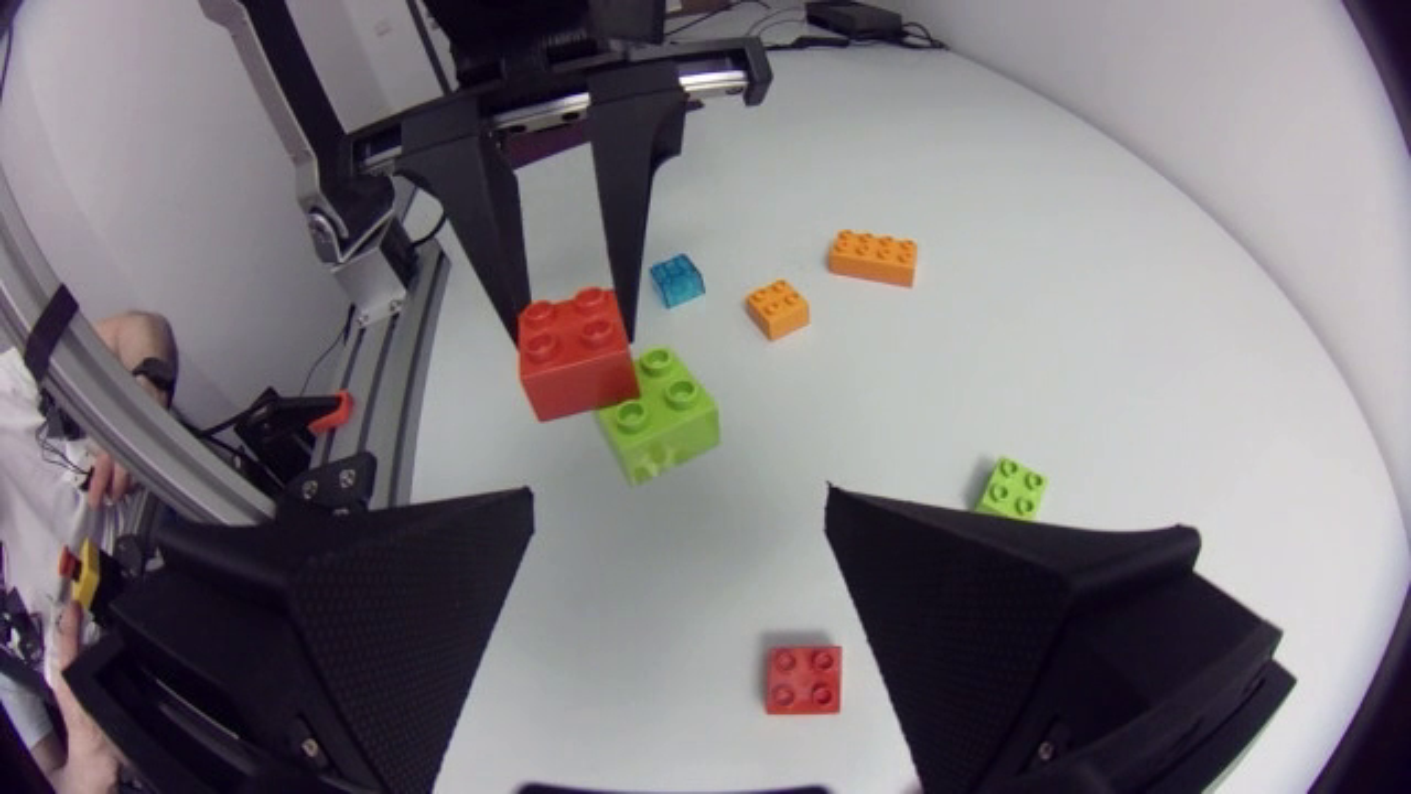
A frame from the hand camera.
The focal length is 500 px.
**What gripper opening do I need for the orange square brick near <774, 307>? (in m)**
Looks like 0.038 m.

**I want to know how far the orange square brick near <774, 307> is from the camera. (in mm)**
Close to 324 mm.

